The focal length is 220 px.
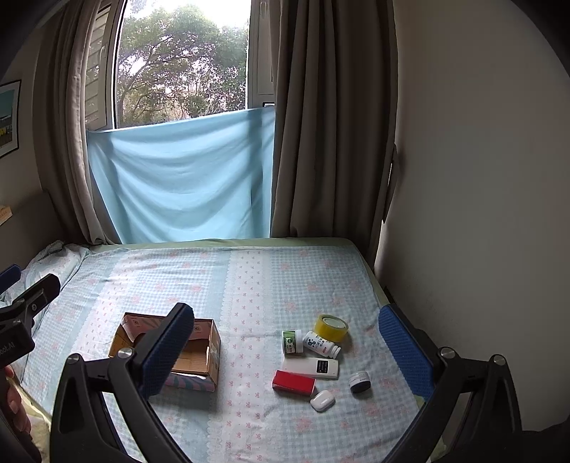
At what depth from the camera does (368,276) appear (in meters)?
0.852

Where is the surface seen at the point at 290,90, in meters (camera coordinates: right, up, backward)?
(0.023, 0.618, -0.728)

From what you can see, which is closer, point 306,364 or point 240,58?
point 306,364

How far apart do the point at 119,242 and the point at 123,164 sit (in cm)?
57.2

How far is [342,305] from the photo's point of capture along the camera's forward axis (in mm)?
715

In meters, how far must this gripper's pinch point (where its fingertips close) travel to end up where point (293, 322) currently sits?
0.577

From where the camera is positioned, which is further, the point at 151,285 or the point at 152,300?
the point at 151,285

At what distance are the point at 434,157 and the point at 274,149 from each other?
2.150ft

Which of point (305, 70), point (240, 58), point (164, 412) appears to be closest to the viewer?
point (164, 412)

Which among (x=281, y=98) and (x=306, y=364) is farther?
(x=281, y=98)

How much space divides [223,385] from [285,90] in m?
1.051

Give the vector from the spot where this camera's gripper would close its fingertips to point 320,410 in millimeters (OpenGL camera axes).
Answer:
(86, -370, -286)

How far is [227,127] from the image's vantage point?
97.3cm

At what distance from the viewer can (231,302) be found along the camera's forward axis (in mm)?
727

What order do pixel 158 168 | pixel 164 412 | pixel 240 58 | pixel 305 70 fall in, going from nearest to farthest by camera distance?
1. pixel 164 412
2. pixel 305 70
3. pixel 240 58
4. pixel 158 168

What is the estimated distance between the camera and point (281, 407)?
16.98 inches

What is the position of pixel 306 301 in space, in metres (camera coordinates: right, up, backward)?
(0.075, -0.198, -0.736)

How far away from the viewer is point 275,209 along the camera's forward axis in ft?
3.415

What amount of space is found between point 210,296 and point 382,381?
0.635 m

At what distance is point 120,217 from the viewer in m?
1.154

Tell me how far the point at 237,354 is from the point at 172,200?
38.09 inches

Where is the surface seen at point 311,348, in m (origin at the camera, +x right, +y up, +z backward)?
(0.074, -0.294, -0.563)

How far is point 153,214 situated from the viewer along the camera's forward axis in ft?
3.851

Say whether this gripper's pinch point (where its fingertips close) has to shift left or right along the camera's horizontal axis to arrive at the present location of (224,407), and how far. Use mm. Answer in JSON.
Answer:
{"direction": "left", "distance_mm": 153}

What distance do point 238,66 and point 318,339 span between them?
125.4 centimetres

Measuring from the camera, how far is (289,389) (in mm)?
457

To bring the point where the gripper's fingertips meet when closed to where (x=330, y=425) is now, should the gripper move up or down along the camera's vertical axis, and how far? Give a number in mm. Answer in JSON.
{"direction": "down", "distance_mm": 395}
